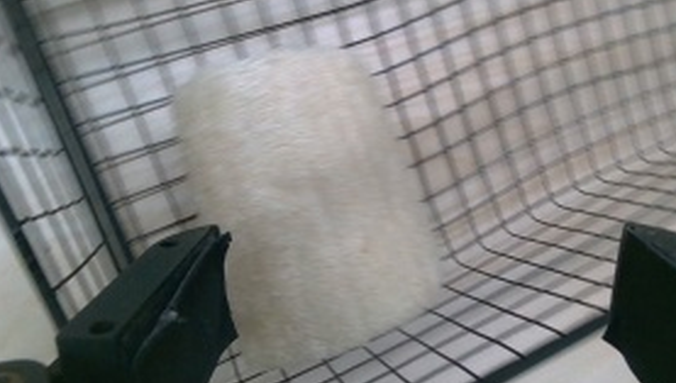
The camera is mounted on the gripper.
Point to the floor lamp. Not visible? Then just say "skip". skip
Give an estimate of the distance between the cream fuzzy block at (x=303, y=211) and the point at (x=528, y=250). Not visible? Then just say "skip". 5.1 inches
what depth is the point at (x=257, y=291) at The camera is 5.2 inches from the point at (x=257, y=291).
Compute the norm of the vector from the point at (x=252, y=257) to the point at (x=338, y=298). My estimate is 0.9 inches.
